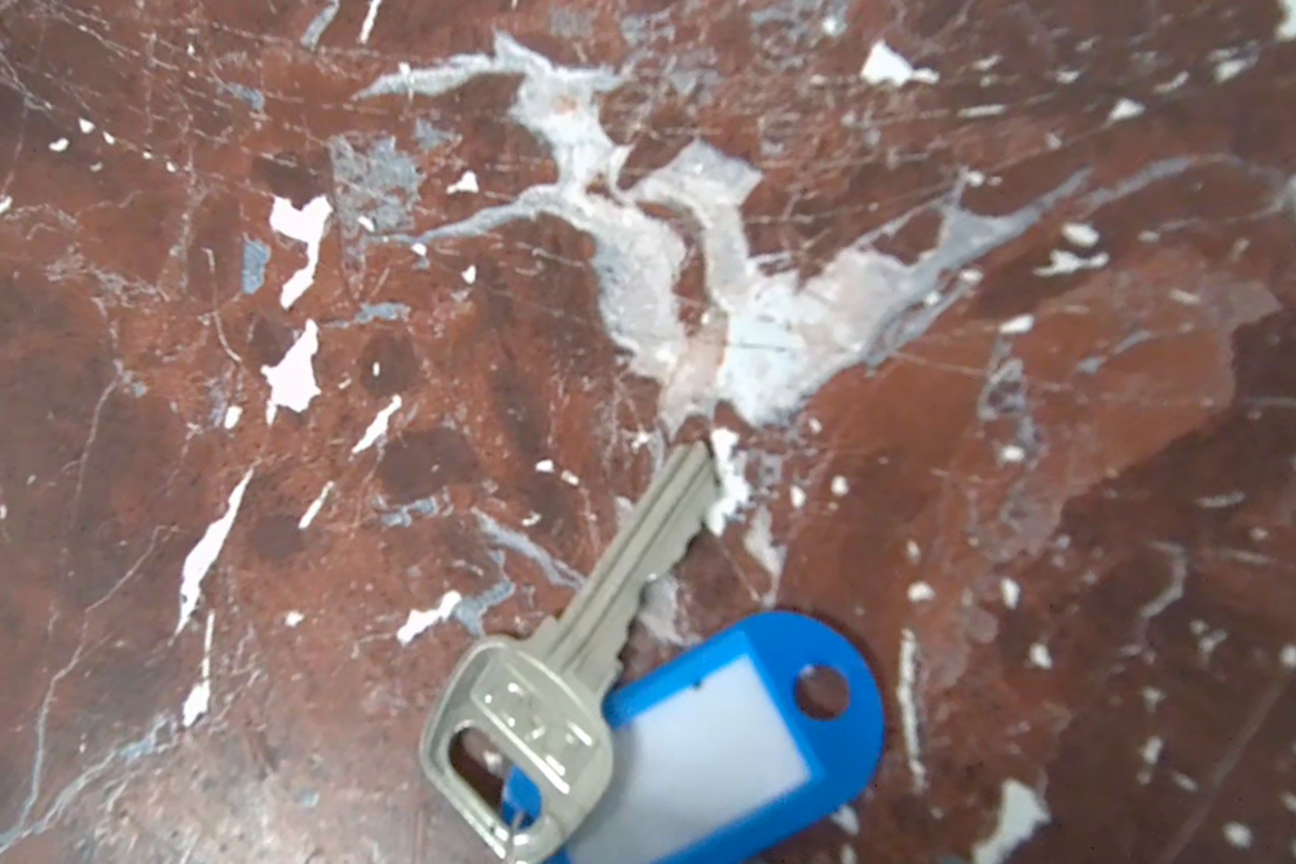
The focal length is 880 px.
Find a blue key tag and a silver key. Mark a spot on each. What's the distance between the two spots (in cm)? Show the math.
Blue key tag: at (735, 768), depth ≈ 10.3 cm
Silver key: at (528, 688), depth ≈ 11.1 cm
Offset in the image plane ≈ 2.5 cm
Depth offset = 11.1 - 10.3 = 0.8 cm
Distance = sqrt(offset in the image plane^2 + depth offset^2) = sqrt(2.5^2 + 0.8^2) = 2.6 cm
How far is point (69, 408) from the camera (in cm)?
14.6
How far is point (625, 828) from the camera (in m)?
0.106
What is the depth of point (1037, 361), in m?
0.106
